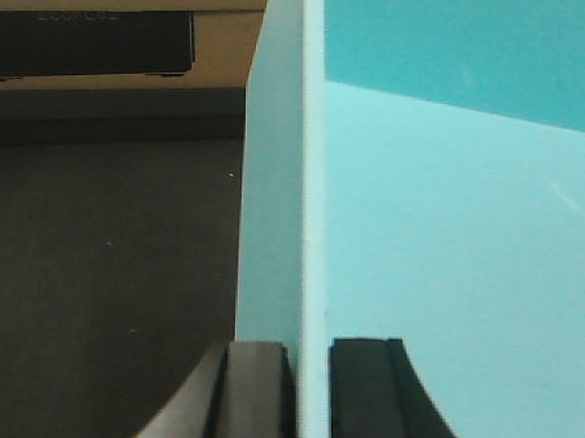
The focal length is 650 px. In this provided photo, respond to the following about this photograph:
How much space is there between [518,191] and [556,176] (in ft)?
0.071

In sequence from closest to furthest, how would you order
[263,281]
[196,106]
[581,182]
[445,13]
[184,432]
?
1. [184,432]
2. [263,281]
3. [445,13]
4. [581,182]
5. [196,106]

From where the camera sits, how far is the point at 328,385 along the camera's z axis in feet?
0.302

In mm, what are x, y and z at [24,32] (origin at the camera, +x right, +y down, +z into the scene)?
(-274, -191, 663)

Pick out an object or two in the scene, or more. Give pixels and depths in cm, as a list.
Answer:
- pale turquoise blue bin [509, 290]: 22.5 cm

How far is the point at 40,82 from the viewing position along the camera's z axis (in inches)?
28.22

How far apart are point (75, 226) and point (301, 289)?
0.626 metres

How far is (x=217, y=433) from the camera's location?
8.8cm

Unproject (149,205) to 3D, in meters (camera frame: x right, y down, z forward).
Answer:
(-0.153, -0.015, 0.700)

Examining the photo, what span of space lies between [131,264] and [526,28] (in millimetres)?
507

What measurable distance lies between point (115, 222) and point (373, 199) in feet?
1.666

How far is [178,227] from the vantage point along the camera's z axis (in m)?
0.694

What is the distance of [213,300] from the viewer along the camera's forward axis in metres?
0.632

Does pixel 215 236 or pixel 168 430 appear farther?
pixel 215 236

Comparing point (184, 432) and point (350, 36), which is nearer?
point (184, 432)

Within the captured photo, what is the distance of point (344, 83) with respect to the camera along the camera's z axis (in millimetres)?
232

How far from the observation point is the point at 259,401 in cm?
9.2

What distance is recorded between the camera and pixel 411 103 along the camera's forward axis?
0.239 m
